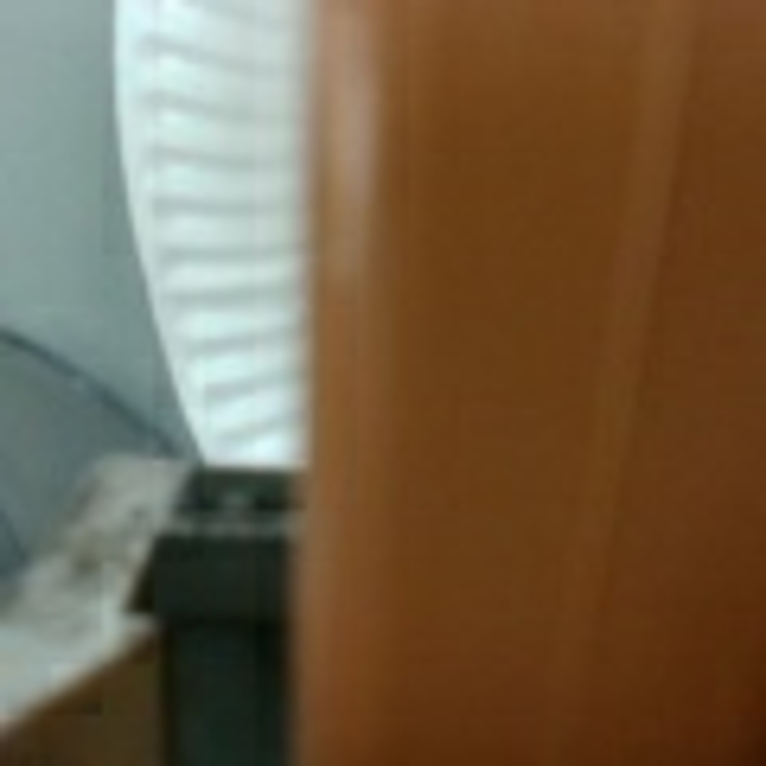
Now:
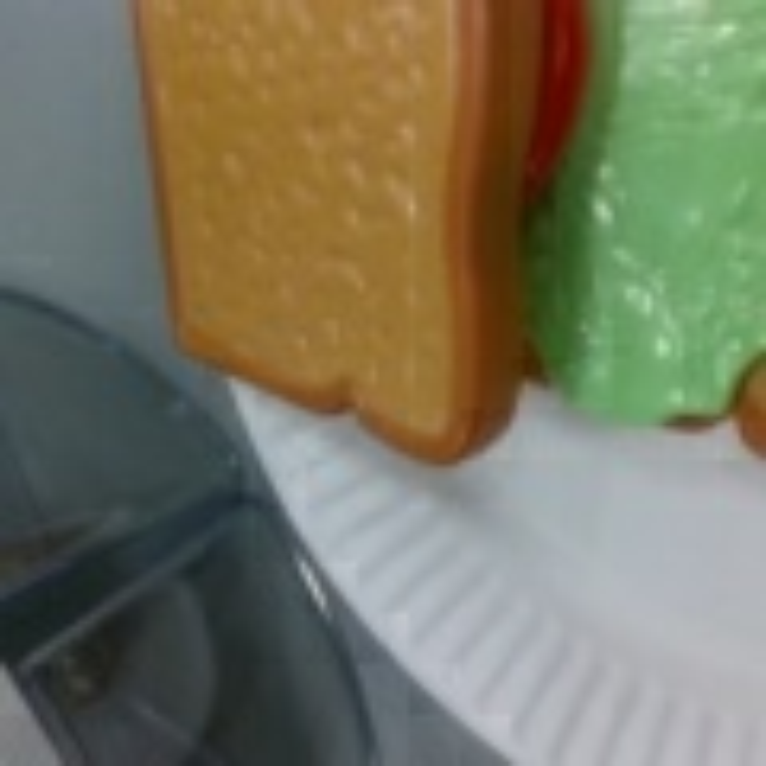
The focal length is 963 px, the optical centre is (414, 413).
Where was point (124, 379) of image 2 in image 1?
[94, 414]
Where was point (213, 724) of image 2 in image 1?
out of view
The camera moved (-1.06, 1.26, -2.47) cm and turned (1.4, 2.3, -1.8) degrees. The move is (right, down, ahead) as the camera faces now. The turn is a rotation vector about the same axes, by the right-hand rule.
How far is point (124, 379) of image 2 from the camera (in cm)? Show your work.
Same point in image 1: (94, 414)
Lens distortion: small
Without the rotation = (94, 414) rotated by (-1.4, -2.3, 1.8) degrees = (50, 427)
Parallax in x = 50 − 124 = -74 px
Pixels from centre = 50 − 414 = -364 px
Depth = (focal length × move right − pixels from centre × move ahead) ÷ parallax = (963 × (-1.06) − (-364) × (-2.47)) ÷ (-74) = (-1020.78 − 899.08) ÷ (-74) = -1919.86 ÷ (-74) = 25.9 cm
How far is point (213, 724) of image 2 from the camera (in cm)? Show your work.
Same point in image 1: out of view, so can't triangulate
Estimated depth ≈ 26.3 cm
